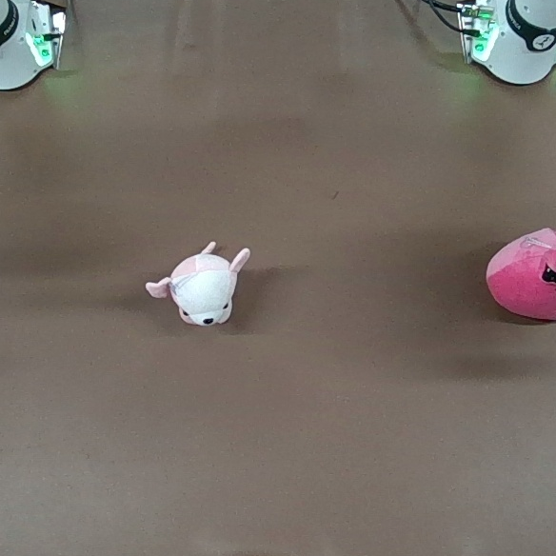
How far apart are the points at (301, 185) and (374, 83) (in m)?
0.279
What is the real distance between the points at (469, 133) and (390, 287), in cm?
36.8
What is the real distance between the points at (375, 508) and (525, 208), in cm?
61.8
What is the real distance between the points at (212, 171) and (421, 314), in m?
0.476
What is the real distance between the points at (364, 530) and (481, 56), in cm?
94.7
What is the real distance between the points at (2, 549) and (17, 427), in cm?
18.8
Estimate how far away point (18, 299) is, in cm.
113.4
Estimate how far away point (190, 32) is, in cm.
132.3
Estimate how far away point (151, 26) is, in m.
1.345
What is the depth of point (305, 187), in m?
1.207
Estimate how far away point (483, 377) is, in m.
1.069
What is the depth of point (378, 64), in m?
1.302
